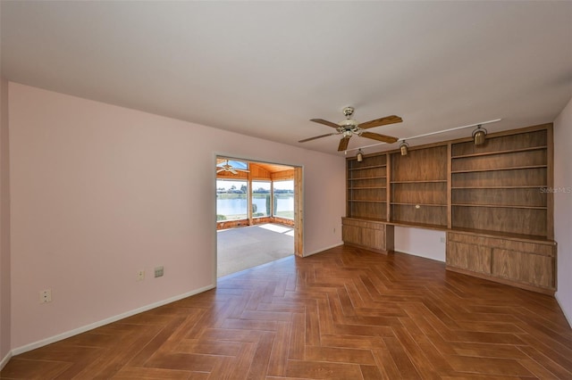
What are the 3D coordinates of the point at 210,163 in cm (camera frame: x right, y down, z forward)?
(-116, -40, 311)

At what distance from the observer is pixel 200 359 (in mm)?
1812

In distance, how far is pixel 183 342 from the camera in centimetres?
200

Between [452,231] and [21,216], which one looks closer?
[21,216]

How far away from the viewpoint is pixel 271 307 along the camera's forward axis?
261cm

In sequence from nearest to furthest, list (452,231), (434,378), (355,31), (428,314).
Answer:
(355,31) < (434,378) < (428,314) < (452,231)

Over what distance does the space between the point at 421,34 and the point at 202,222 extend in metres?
3.13

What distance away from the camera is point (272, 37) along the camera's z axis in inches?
49.9

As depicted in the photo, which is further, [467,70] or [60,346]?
[60,346]

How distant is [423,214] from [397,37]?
4.32 m

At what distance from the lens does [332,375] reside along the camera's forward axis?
1628 mm

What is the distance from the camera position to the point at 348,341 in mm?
2002

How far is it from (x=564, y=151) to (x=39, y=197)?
18.8 ft

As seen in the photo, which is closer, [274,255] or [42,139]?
[42,139]

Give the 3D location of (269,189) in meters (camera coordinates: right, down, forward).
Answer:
(-0.84, -0.02, 10.31)

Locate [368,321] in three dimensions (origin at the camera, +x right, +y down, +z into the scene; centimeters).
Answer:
(94, 149, 230)

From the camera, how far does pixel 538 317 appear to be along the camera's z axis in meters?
2.35

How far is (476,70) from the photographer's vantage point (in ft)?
5.32

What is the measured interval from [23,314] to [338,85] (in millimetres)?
3569

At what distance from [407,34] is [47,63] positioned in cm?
259

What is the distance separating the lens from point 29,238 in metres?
1.90

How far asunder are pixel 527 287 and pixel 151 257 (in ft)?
17.4

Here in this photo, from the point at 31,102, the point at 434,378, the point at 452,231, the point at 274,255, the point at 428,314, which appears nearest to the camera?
the point at 434,378
